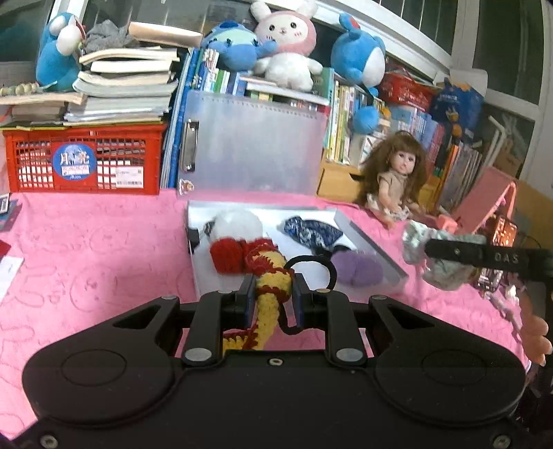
For this image, determine the depth of the pink embossed tablecloth near (86, 249). [inches] No need to be exact. Use a full sentence.
Answer: In camera coordinates, the pink embossed tablecloth near (86, 249) has a depth of 11 inches.
Camera-to-frosted translucent plastic box lid near (256, 145) range (inches)? No need to be exact. Use a full sentence.
Answer: Looking through the camera, the frosted translucent plastic box lid near (256, 145) is about 21 inches away.
Depth-wise, which is further back, point (251, 86) or point (212, 266)? Use a full sentence.
Answer: Comparing point (212, 266) and point (251, 86), the more distant object is point (251, 86).
Find the distance between point (354, 129) and the camera. [inches] No need to be exact. Use a full sentence.
Answer: The z-distance from the camera to point (354, 129) is 26 inches.
What is the depth value of point (232, 158) (inches)? No need to be exact. Use a full sentence.
Answer: The z-distance from the camera to point (232, 158) is 20 inches.
Which has more distance from the camera: point (370, 80) or point (235, 161)? Use a full sentence.
Answer: Of the pair point (235, 161) and point (370, 80), the one farther out is point (370, 80).
